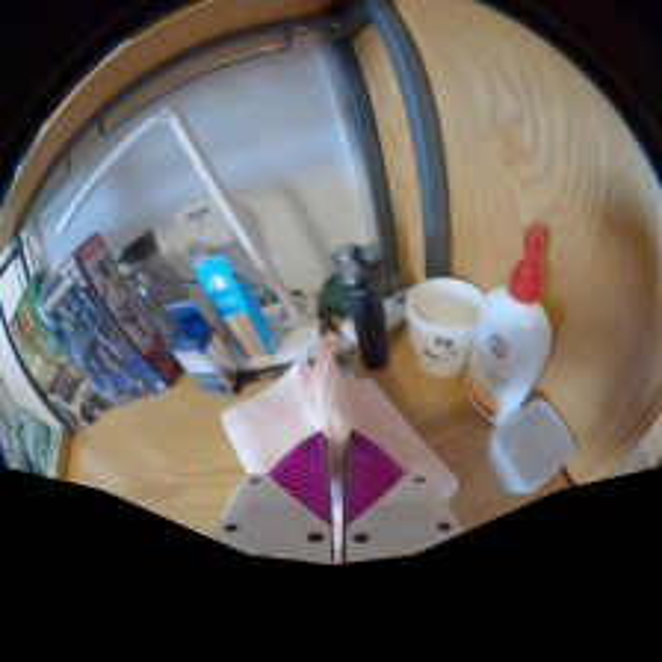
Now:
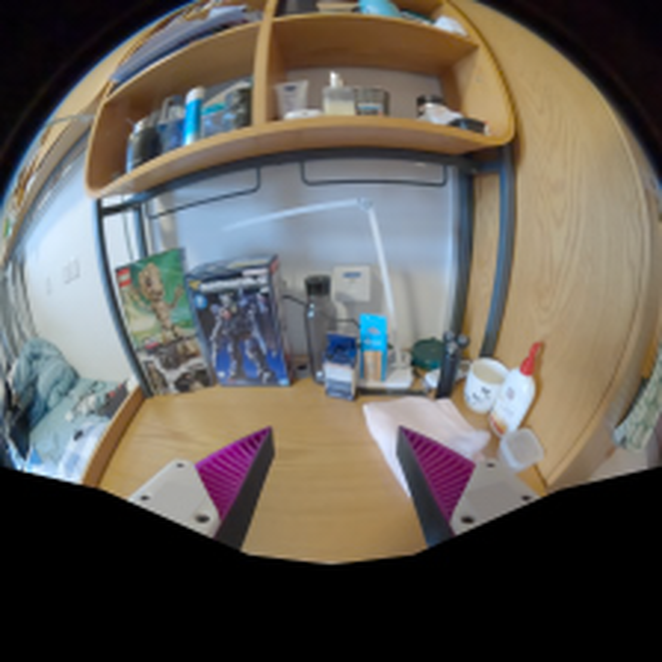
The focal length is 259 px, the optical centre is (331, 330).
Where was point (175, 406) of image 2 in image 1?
[90, 441]
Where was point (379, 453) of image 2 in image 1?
hidden
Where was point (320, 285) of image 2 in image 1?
[136, 245]
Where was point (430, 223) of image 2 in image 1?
[301, 110]
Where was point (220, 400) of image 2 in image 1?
[114, 425]
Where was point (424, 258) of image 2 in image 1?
[306, 157]
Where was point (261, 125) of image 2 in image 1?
out of view
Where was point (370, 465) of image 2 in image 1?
hidden
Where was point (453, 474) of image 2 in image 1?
on the gripper
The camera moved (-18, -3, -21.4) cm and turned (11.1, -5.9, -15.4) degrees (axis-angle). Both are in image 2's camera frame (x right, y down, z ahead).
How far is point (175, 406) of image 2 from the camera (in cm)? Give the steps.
Match in image 1: (90, 441)
Lens distortion: too large to triangulate
Depth ≈ 55.6 cm
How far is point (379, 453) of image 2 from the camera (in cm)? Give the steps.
Match in image 1: hidden, so can't triangulate
Depth ≈ 43.0 cm
